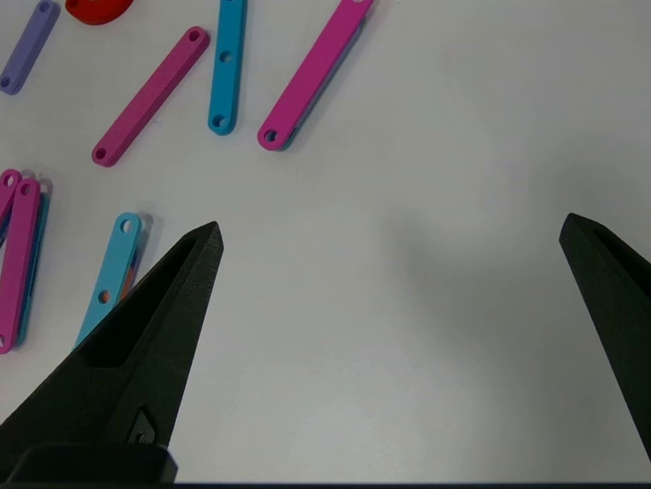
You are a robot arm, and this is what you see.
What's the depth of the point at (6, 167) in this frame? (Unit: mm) 377 millimetres from the camera.
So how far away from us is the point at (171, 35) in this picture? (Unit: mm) The camera is 356 millimetres from the point at (171, 35).
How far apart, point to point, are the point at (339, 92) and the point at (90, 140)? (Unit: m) 0.201 metres or so.
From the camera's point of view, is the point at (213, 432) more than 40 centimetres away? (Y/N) N
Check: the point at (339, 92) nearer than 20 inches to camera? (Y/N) Y
